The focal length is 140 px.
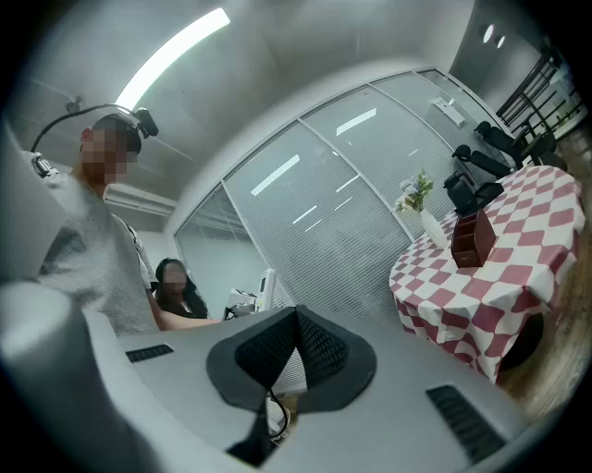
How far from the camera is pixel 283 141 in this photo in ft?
4.245

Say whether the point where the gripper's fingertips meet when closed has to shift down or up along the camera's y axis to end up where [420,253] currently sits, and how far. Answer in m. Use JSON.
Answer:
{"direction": "down", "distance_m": 0.040}

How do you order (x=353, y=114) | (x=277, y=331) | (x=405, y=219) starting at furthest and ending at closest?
(x=353, y=114)
(x=405, y=219)
(x=277, y=331)

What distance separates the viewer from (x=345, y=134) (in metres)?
1.120

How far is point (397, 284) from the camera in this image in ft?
1.848

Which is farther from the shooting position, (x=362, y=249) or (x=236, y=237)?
(x=236, y=237)

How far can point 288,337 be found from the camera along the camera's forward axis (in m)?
0.090

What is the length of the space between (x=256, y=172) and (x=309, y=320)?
1510mm

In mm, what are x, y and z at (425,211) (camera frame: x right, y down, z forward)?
(591, -121, 508)

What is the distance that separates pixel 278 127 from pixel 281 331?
1.762m

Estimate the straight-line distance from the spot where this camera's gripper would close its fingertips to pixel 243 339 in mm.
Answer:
52

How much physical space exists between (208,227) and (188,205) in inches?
21.13

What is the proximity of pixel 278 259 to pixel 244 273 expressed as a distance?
42.2 cm

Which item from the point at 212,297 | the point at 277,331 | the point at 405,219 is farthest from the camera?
the point at 212,297

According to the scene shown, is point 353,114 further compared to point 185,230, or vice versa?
point 185,230

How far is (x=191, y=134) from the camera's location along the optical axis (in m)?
1.310

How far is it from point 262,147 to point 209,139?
83.8 cm

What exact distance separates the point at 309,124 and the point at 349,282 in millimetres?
1579

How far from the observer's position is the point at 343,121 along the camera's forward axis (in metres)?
1.132

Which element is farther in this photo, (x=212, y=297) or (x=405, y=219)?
(x=212, y=297)

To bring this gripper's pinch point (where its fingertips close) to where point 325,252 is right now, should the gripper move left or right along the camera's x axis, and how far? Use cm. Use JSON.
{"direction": "right", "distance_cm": 23.2}

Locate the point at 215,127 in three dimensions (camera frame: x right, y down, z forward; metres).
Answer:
(-1.065, -1.436, 1.382)

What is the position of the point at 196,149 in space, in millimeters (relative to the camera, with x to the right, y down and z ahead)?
(-1345, -1182, 1450)

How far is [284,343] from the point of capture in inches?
3.37

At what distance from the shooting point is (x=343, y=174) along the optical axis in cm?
111.1

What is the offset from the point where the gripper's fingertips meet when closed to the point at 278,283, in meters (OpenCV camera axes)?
(-0.149, 0.341, 1.052)

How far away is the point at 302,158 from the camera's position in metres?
1.222
